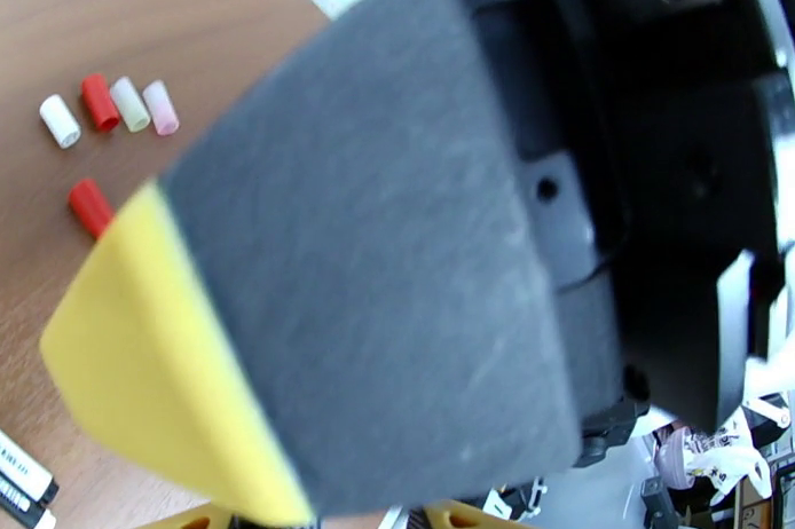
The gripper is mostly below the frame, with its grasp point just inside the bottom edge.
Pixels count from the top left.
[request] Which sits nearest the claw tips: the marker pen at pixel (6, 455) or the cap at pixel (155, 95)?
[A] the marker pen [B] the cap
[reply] [A] the marker pen
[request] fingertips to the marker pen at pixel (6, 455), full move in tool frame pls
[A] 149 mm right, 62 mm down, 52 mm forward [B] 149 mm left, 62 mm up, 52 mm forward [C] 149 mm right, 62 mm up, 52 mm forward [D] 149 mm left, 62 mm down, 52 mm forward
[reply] [D] 149 mm left, 62 mm down, 52 mm forward
